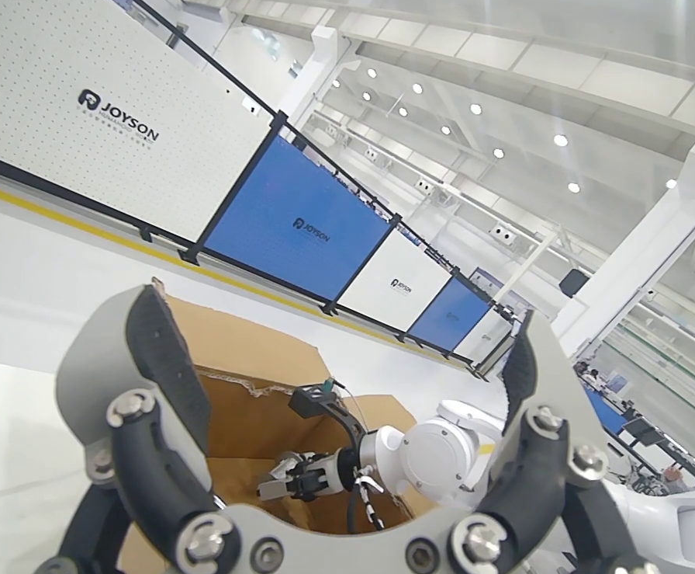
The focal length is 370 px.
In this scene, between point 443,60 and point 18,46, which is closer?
point 18,46

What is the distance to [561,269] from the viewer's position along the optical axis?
8.819 metres

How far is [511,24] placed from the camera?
27.233 feet

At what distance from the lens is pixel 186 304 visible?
0.527 meters

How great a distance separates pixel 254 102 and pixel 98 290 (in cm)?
141.5

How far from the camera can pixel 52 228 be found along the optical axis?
5.823 ft

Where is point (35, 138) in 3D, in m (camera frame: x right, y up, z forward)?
(-1.547, 0.735, 1.761)

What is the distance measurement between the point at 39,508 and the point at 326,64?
41.362 feet

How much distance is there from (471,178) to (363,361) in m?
8.589

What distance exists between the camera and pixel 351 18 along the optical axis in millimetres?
11194

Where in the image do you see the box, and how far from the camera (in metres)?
[251, 422], 0.573 metres

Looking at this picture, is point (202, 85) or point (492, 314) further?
point (492, 314)

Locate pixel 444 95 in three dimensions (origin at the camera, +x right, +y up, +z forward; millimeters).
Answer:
(2629, 5211, 10130)

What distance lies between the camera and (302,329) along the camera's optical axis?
9.549 feet

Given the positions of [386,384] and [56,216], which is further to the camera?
[386,384]

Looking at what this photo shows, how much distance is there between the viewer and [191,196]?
235.3 centimetres

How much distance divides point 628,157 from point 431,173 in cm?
465.5

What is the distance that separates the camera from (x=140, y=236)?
7.747 ft
